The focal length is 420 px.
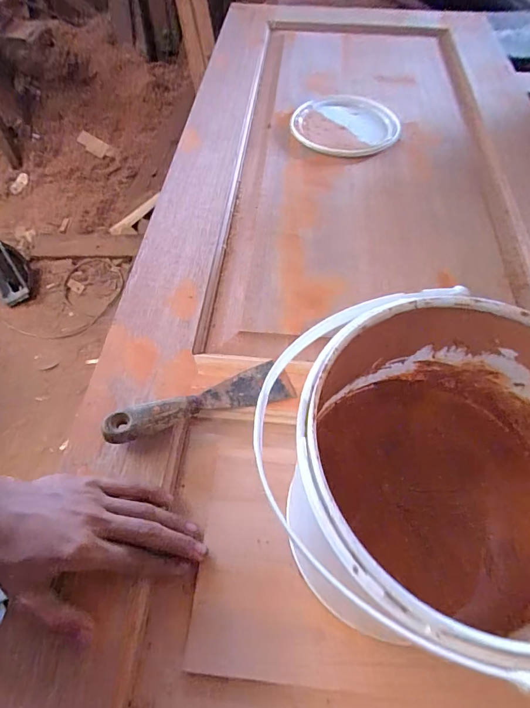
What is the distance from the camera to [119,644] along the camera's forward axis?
306 millimetres

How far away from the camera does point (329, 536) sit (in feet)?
0.61

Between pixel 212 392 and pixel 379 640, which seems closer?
pixel 379 640

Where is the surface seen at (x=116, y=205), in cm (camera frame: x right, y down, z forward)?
(-74.8, -74.5, 209.6)

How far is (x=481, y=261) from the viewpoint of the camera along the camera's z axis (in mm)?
521

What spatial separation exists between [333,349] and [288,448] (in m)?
0.19

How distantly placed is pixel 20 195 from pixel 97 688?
246.2 centimetres

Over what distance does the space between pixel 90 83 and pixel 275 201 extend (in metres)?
2.25

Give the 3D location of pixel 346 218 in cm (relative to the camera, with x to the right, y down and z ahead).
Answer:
(11.4, -19.0, 58.5)

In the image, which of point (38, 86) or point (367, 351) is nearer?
point (367, 351)

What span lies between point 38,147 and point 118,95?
516mm

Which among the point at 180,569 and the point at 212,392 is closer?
the point at 180,569

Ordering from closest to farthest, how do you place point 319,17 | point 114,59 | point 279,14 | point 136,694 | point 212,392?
point 136,694 → point 212,392 → point 319,17 → point 279,14 → point 114,59

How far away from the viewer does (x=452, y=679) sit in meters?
0.30

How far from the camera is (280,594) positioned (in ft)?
1.09

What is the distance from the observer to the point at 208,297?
50.3 centimetres

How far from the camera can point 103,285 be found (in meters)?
1.85

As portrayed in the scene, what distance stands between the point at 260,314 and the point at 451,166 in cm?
40.1

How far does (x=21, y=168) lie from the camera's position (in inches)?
86.97

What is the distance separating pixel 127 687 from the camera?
296 millimetres

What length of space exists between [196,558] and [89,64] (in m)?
2.75

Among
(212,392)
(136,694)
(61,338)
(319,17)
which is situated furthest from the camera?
(61,338)

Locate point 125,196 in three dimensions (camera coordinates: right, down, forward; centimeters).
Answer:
(-71.5, -80.8, 213.9)
